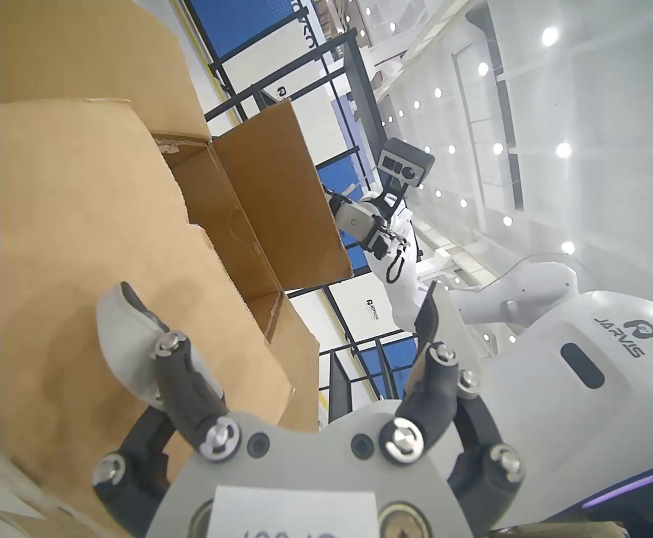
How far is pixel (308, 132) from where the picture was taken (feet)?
8.9
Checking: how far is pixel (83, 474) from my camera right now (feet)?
0.3
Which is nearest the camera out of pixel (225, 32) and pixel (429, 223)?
pixel (225, 32)
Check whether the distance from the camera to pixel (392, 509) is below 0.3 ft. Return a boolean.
true
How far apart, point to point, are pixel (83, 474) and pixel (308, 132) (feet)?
10.2
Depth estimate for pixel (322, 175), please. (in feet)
9.5
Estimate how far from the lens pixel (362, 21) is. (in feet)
13.0
